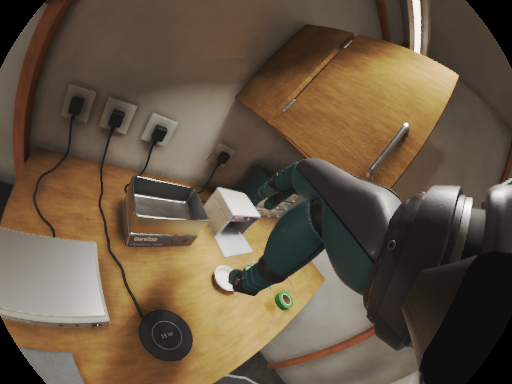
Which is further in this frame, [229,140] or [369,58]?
[229,140]

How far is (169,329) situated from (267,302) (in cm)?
28.7

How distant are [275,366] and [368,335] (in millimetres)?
713

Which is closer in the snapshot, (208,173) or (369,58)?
(369,58)

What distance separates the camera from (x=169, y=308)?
23.9cm

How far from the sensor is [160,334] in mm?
181

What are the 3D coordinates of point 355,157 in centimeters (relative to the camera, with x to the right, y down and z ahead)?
(15.7, -5.4, 23.5)

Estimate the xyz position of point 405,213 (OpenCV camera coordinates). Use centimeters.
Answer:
(4.8, 0.7, 4.0)

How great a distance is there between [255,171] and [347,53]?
1.821ft

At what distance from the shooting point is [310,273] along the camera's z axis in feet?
2.264

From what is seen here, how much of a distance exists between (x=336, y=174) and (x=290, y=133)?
0.870ft

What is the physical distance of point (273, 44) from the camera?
37.3 cm

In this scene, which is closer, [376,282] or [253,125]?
[376,282]

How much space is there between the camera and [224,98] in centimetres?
44.8

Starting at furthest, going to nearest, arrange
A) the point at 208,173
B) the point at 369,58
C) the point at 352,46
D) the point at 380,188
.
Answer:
the point at 208,173, the point at 352,46, the point at 369,58, the point at 380,188

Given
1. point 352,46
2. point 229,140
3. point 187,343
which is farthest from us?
point 229,140

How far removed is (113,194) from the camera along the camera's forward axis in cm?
32.2

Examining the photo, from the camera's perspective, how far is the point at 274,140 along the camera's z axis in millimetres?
701

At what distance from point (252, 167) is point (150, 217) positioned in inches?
21.66

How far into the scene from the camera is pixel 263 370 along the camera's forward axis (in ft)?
2.492

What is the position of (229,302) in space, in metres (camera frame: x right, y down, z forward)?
(-0.062, 0.258, 0.340)

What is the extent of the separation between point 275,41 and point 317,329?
1344 millimetres

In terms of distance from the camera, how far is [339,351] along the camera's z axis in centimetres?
61.2
